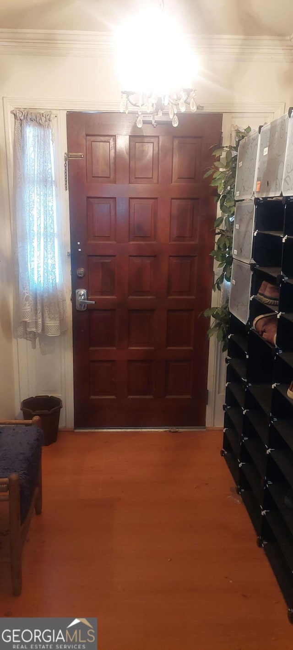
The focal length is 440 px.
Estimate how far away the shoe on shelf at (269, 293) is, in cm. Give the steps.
Edge pixels: (258, 290), (279, 298)
Physical size ≈ 10.7 cm
Size in the image = √((279 − 258)² + (298 − 290)²) = 22 px
Distance = focal length × physical size ÷ size in the image = 440 × 10.7 ÷ 22 = 214.0 cm
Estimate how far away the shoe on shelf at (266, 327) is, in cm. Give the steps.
Edge pixels: (273, 313), (273, 345)
Physical size ≈ 15.3 cm
Size in the image = 345 − 313 = 32 px
Distance = focal length × physical size ÷ size in the image = 440 × 15.3 ÷ 32 = 210.4 cm
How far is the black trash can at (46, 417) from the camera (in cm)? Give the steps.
Edge pixels: (45, 395), (46, 446)
Physical size ≈ 35.8 cm
Size in the image = √((46 − 45)² + (446 − 395)²) = 51 px
Distance = focal length × physical size ÷ size in the image = 440 × 35.8 ÷ 51 = 308.9 cm
